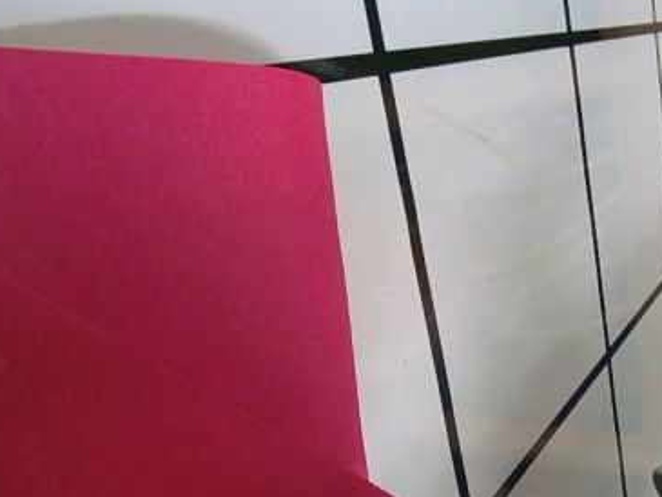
far object point (632,71) vs point (360,419): point (632,71)
far object point (256,456) vs point (416,193): point (416,193)
far object point (539,8) vs point (456,48): point (539,8)
point (508,267) camera distance: 17.1 centimeters
point (508,267)–point (632,71) distance: 12.8 centimeters
